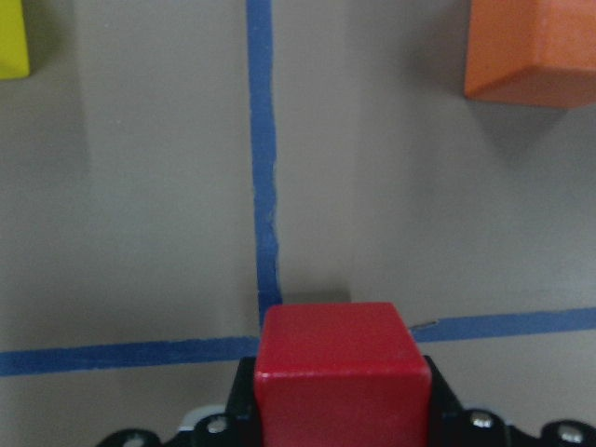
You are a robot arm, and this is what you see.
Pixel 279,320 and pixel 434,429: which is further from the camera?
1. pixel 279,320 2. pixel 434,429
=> 1.
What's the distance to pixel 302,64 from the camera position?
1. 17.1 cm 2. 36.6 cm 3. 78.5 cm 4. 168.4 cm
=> 1.
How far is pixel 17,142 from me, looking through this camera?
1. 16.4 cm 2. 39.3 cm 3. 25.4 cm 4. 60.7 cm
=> 1.
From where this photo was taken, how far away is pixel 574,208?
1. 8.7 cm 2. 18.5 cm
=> 2.
